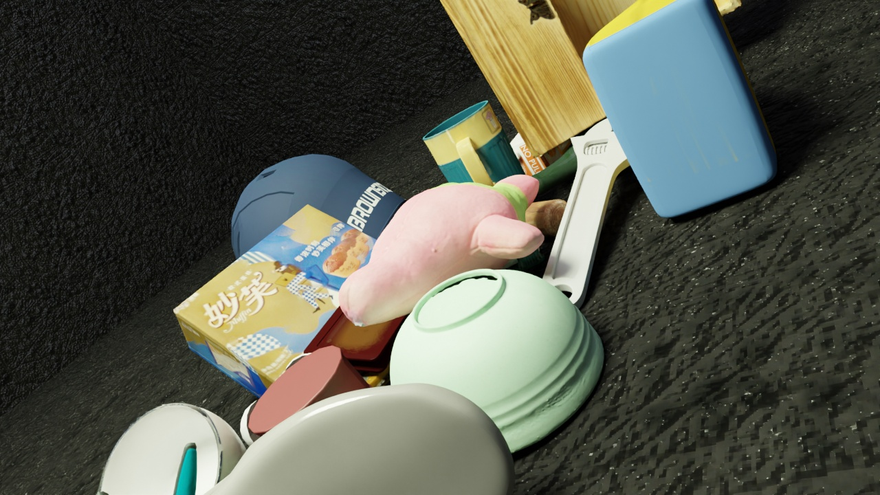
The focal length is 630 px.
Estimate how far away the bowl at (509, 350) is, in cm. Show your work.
Opposite edges: (416, 303), (585, 400)
Real size ~ 13.2 cm
Size in the image = sqrt((585 - 416)**2 + (400 - 303)**2) = 195 px
Distance = focal length * real size / size in the image = 630 * 13.2 / 195 = 42.6 cm
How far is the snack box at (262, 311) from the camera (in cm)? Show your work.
Opposite edges: (208, 362), (347, 224)
Real size ~ 21.4 cm
Size in the image = sqrt((347 - 208)**2 + (362 - 224)**2) = 196 px
Distance = focal length * real size / size in the image = 630 * 21.4 / 196 = 68.8 cm
